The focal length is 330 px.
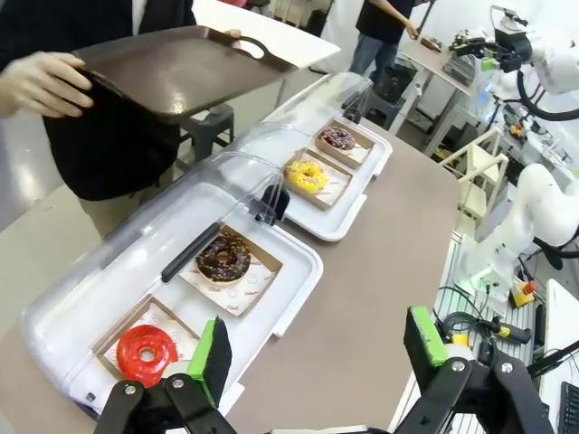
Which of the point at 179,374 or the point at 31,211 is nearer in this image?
the point at 179,374

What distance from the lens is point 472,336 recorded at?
78.2 centimetres

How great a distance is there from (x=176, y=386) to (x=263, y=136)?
20.95 inches

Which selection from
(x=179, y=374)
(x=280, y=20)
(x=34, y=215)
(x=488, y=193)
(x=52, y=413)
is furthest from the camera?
(x=280, y=20)

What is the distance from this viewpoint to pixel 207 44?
600mm

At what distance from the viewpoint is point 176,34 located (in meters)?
0.554

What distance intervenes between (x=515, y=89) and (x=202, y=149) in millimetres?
1932

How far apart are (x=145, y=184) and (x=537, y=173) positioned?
101.7cm

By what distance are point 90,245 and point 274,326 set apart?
130.2 centimetres

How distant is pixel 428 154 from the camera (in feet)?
6.964

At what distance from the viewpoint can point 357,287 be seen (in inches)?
24.14

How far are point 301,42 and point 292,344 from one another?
131.0 cm

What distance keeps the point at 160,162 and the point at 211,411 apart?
2.456 feet

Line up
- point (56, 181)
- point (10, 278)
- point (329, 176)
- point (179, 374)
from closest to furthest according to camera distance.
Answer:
point (179, 374), point (329, 176), point (10, 278), point (56, 181)

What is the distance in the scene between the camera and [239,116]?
226.3 centimetres

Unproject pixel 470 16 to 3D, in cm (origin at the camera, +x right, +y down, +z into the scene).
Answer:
(149.5, -167.8, 202.0)

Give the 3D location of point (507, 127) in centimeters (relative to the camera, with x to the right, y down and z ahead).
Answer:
(154.6, -66.0, 189.8)

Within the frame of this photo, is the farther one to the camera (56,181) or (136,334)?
(56,181)

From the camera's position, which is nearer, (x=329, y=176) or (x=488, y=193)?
(x=329, y=176)

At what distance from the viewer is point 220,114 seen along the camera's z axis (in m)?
1.589

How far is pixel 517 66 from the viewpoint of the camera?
53.0cm

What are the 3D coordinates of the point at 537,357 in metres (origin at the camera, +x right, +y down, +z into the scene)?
(0.832, 0.456, 0.798)

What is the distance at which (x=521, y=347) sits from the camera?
0.784 m
